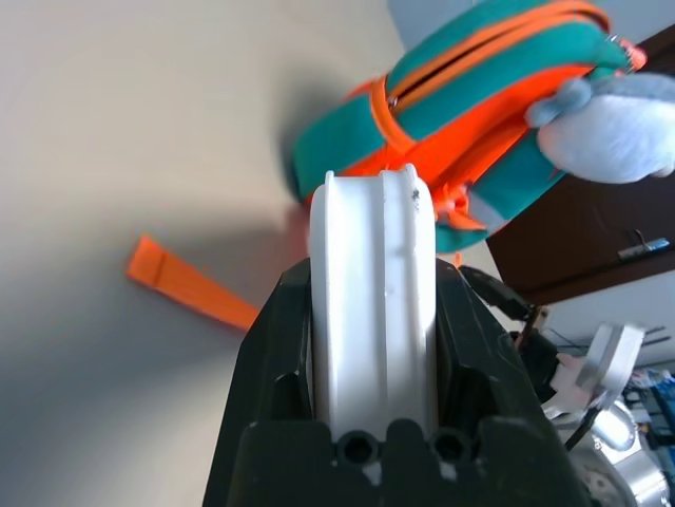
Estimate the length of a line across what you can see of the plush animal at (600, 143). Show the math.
Actual size ≈ 6.5 cm
Edges: (600, 79), (600, 182)
Size in pixels = 182 − 79 = 103 px
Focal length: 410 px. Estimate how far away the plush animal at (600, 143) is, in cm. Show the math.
Distance from the camera = focal length × actual size ÷ size in pixels = 410 × 6.5 ÷ 103 = 25.9 cm
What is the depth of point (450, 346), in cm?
8.8
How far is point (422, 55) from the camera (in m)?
0.29
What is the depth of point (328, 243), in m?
0.10
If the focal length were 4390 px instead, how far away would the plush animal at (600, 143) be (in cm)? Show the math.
Distance from the camera = focal length × actual size ÷ size in pixels = 4390 × 6.5 ÷ 103 = 277.0 cm
